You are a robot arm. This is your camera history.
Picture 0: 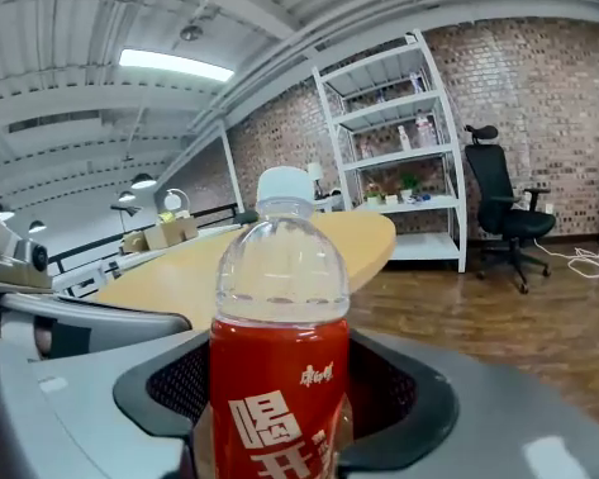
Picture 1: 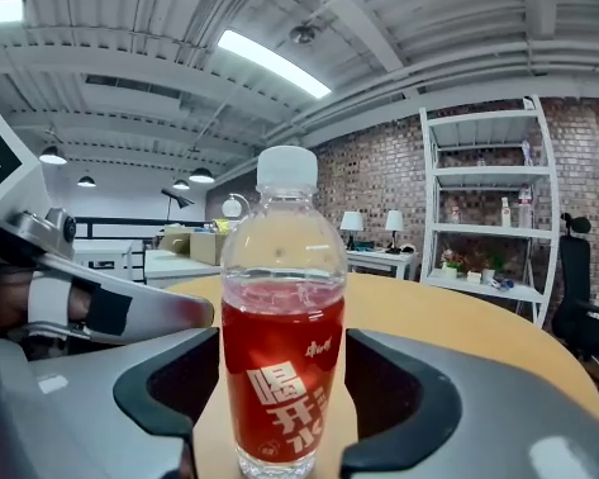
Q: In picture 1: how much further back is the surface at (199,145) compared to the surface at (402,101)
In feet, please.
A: 5
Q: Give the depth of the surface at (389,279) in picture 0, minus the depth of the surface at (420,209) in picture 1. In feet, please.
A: -1
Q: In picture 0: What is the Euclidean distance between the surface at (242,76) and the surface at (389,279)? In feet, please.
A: 10
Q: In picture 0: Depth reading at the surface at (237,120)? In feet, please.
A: 10
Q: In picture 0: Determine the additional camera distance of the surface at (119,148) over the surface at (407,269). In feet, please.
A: 3
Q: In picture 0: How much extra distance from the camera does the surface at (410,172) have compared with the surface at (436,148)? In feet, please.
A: 2
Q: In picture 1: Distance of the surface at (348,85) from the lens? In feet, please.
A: 7
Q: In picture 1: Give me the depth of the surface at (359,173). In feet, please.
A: 8
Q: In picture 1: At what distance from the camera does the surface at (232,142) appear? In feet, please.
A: 13
